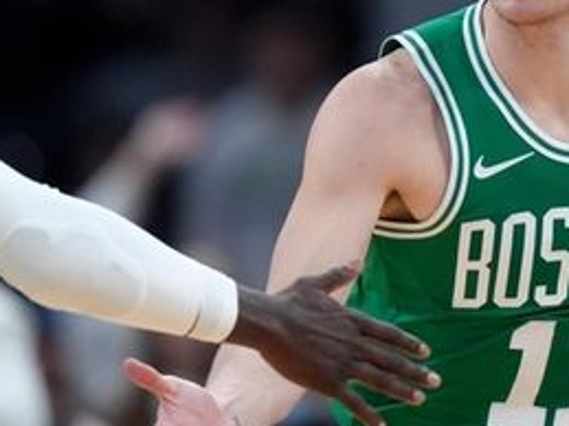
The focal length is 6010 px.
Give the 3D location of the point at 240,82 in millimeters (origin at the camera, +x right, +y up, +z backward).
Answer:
(-217, 646, -29716)

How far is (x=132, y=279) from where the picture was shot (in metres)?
11.5

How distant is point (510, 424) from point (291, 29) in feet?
47.9

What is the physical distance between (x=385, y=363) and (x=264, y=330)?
239mm

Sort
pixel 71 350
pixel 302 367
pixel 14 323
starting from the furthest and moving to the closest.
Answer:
pixel 71 350
pixel 14 323
pixel 302 367

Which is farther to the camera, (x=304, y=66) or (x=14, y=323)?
(x=304, y=66)

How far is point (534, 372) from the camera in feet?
43.3

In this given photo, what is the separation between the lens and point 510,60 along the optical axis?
530 inches

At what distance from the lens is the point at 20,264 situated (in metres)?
11.5

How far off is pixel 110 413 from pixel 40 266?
41.0 feet

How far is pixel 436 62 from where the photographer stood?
13.4 metres

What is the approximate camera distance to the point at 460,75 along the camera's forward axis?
43.8 feet

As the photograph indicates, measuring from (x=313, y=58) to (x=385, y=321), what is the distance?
50.1 ft

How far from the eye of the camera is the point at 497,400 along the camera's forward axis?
1320 centimetres

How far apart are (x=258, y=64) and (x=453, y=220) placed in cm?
1594

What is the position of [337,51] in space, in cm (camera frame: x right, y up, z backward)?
(25, 76, -2847)

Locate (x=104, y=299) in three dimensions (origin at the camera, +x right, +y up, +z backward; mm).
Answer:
(-343, -165, -11484)

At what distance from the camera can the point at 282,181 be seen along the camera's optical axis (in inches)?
1092

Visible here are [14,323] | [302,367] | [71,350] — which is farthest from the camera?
[71,350]

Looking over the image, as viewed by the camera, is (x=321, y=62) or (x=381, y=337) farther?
(x=321, y=62)

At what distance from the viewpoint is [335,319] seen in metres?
11.5

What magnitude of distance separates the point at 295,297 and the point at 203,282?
21cm

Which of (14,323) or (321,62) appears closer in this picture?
(14,323)
